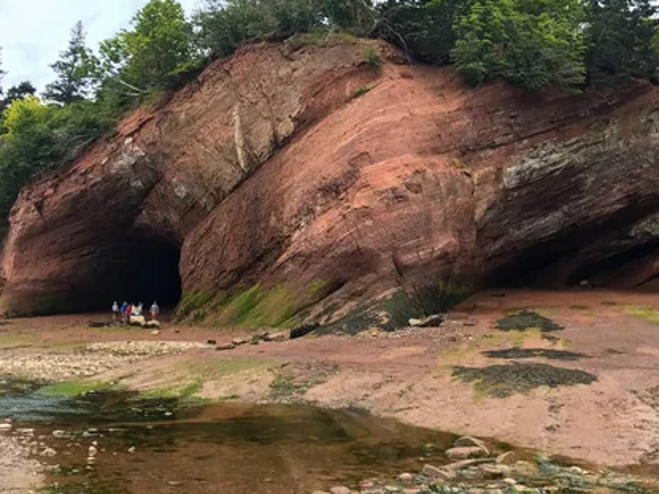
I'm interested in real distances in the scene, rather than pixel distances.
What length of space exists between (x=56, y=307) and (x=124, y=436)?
32.4 metres

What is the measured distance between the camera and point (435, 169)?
31.6 meters

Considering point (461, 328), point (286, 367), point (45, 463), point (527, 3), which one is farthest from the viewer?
point (527, 3)

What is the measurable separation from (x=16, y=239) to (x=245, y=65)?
63.1ft

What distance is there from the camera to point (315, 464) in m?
12.5

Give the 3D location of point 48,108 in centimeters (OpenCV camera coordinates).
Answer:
(-2342, -1152, 5776)

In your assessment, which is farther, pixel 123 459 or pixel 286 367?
pixel 286 367

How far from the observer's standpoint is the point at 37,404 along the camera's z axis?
18.6m

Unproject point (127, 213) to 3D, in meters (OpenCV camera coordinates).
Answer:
(-11.93, -1.99, 41.27)

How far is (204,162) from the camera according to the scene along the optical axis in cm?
3644

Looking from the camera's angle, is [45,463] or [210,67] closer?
[45,463]

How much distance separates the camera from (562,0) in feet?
158

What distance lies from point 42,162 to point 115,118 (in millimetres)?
6625

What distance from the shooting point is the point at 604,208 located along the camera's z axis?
34744 mm

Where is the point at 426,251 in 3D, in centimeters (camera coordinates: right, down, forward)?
(415, 19, 2987)

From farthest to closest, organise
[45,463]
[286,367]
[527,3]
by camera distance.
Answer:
[527,3], [286,367], [45,463]

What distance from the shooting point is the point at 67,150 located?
43.1 meters

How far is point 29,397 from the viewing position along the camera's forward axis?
19.6 metres

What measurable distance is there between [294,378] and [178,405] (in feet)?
10.9

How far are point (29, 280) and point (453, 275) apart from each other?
88.2 ft

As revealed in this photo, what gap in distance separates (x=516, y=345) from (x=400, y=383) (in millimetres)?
5666

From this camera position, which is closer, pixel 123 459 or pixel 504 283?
pixel 123 459

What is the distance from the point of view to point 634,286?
116ft
